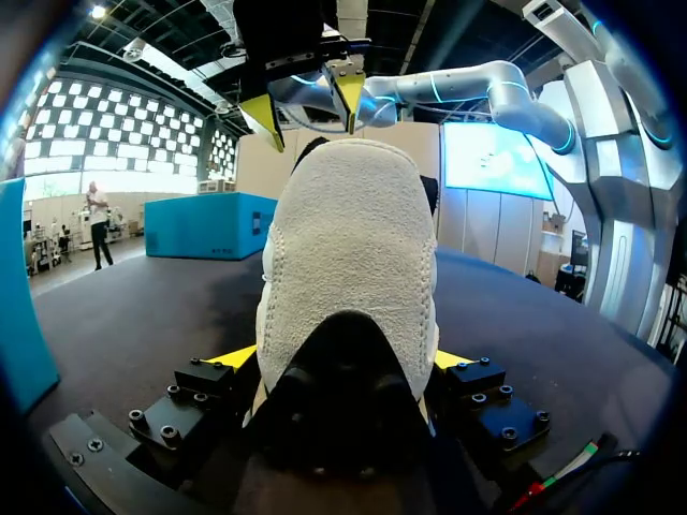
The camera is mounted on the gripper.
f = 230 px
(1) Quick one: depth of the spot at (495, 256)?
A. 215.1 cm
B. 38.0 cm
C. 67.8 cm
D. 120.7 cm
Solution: A
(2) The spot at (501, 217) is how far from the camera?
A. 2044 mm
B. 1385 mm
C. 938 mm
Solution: A
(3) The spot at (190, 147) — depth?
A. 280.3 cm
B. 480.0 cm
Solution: B
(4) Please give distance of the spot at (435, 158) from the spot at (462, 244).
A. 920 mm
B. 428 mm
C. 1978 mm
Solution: A
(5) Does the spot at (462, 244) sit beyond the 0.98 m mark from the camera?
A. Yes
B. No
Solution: A
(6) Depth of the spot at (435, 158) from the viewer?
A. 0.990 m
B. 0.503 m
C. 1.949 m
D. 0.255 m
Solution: C
